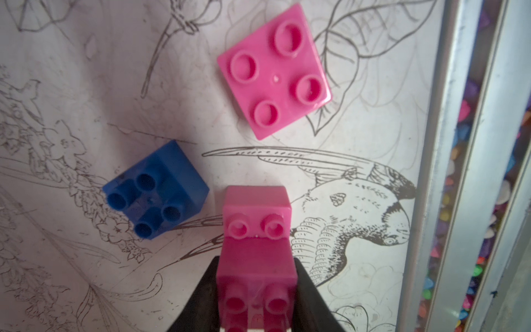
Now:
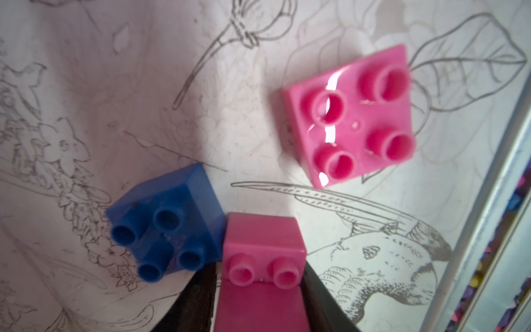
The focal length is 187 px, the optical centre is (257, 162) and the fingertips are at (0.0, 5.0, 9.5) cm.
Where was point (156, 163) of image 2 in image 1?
[138, 146]
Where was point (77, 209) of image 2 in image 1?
[84, 196]
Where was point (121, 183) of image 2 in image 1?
[114, 168]
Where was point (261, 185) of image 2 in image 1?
[227, 151]
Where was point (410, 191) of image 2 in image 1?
[360, 136]
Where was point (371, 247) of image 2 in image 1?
[337, 194]
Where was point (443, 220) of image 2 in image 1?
[399, 159]
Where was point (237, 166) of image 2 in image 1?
[203, 138]
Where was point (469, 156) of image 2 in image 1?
[407, 94]
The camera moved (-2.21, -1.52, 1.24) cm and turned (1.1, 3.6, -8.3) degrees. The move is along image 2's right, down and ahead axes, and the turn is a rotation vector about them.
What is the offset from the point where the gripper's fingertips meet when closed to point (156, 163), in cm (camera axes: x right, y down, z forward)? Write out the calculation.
In image 1: (138, 146)
Lens distortion: small
Corrected for the turn = (138, 146) rotated by (-1.1, -3.6, 8.3) degrees = (125, 130)
Parallax in y = 130 - 163 = -33 px
Pixels from centre = 130 - 162 = -32 px
Depth = (focal length * move down - pixels from centre * move ahead) / parallax = (187 * (-1.52) - (-32) * 1.24) / (-33) = (-284.24 - (-39.68)) / (-33) = -244.56 / (-33) = 7.4 cm
Right of the camera = (x - centre x) * depth / focal length = (156 - 257) * 7.4 / 187 = -4.0 cm
Down from the camera = (y - centre y) * depth / focal length = (163 - 162) * 7.4 / 187 = 0.0 cm
From the fingertips = (right, down, depth) - fingertips = (-4.0, 0.0, 7.4) - (0.0, 5.0, 9.5) = (-4.0, -5.0, -2.1) cm
Would closing now pinch that exact spot? no
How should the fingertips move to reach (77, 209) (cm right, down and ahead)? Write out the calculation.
In image 1: (84, 196)
Lens distortion: small
Corrected for the turn = (84, 196) rotated by (-1.1, -3.6, 8.3) degrees = (57, 174)
Parallax in y = 174 - 209 = -35 px
Pixels from centre = 174 - 162 = 12 px
Depth = (focal length * move down - pixels from centre * move ahead) / parallax = (187 * (-1.52) - 12 * 1.24) / (-35) = (-284.24 - 14.88) / (-35) = -299.12 / (-35) = 8.5 cm
Right of the camera: about -8.3 cm
Down from the camera: about 2.0 cm
From the fingertips = (right, down, depth) - fingertips = (-8.3, 2.0, 8.5) - (0.0, 5.0, 9.5) = (-8.3, -3.0, -1.0) cm
Would closing now pinch that exact spot? no
